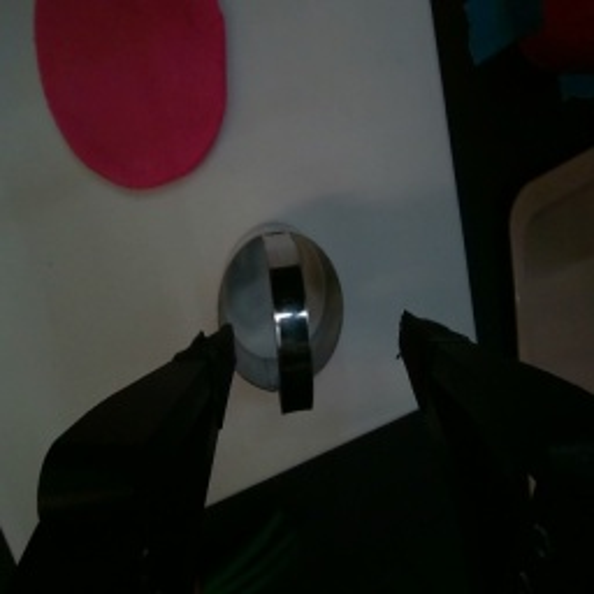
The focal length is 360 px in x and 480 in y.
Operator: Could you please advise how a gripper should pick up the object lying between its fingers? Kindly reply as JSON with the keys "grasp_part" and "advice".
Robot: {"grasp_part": "the raised strap-like handle", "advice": "Close the fingers on both sides of the handle, grip firmly because the metal looks smooth, and lift straight up off the surface."}
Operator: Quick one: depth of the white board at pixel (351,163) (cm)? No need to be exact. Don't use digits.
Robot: Twenty centimetres.
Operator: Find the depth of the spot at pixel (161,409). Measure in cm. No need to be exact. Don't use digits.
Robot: Nine centimetres.
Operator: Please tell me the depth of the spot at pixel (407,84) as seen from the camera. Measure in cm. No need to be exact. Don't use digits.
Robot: Nineteen centimetres.
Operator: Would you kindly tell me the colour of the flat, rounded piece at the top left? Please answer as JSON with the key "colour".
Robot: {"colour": "pink"}
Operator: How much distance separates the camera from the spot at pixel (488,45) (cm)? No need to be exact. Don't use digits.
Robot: Twenty centimetres.
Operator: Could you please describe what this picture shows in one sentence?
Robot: Two dark gripper fingers reach over a white board holding a shiny round metal tool with a strap-like handle and a flat, rounded pink piece that looks like dough, with the edge of a pale tray at the right.
